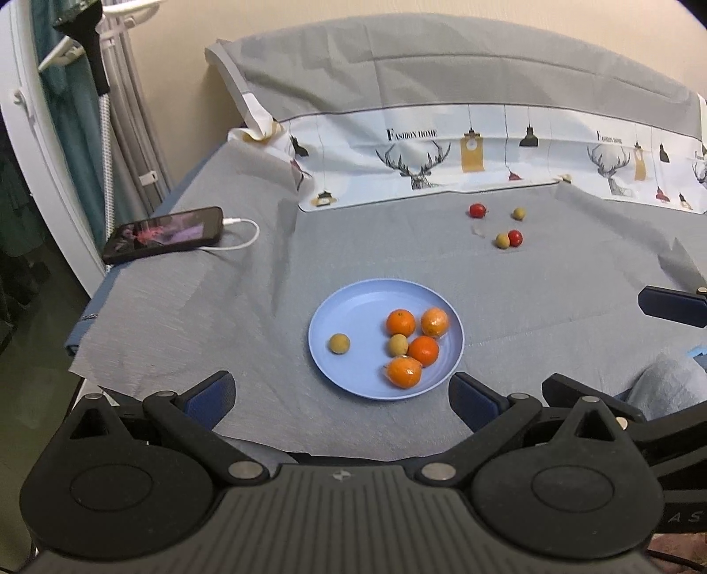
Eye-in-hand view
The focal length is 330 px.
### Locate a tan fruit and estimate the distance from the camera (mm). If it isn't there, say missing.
518,214, 600 mm

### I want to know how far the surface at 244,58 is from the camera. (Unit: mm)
612

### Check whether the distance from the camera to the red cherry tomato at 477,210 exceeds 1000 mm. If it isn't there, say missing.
No

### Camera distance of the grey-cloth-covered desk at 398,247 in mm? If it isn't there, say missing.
577

